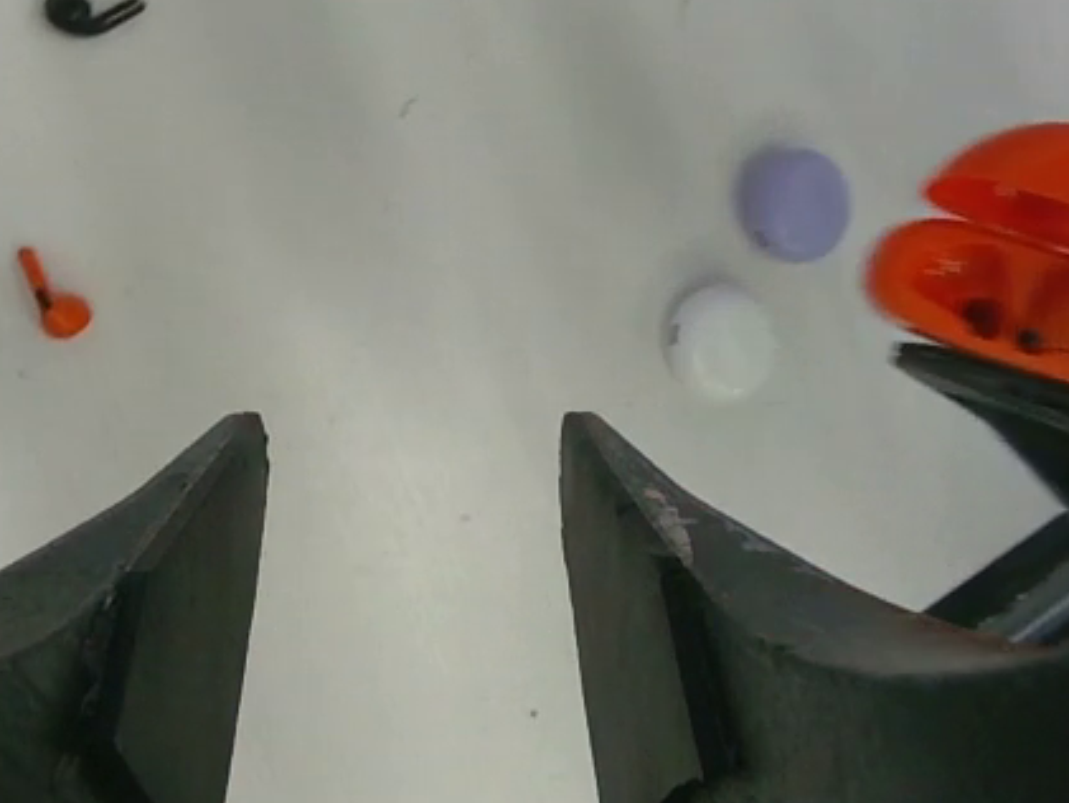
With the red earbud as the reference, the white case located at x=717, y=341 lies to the right in the picture.
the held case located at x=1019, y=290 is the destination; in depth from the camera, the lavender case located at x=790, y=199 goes closer
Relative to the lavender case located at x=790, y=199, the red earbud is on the left in the image.
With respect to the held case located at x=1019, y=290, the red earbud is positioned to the left in the frame.
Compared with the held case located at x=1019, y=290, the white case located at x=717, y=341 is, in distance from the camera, farther.
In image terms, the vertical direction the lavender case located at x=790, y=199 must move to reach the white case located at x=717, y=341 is down.
